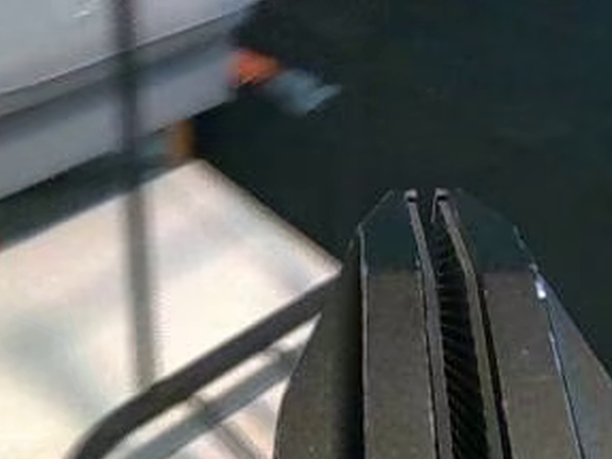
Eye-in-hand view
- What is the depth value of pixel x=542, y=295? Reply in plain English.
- About 8.4 centimetres.
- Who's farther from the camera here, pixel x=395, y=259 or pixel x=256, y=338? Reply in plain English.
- I'd go with pixel x=256, y=338.
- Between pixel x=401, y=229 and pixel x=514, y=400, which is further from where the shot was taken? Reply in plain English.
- Probably pixel x=401, y=229.
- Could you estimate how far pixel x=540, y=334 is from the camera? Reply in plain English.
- It's about 8.0 centimetres away.
